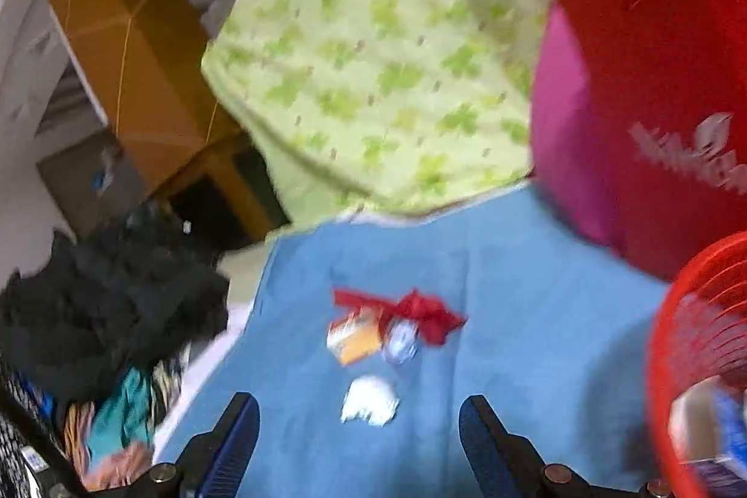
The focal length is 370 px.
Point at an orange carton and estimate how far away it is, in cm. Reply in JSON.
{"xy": [357, 336], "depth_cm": 50.4}
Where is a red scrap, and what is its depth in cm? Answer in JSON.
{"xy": [421, 315], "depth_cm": 45.0}
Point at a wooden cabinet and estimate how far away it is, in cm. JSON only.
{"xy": [118, 23], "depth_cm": 82.1}
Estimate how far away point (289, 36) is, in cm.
94.9
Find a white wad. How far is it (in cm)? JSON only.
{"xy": [369, 401], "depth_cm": 40.1}
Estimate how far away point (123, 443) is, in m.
0.59
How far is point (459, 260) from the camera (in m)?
0.59
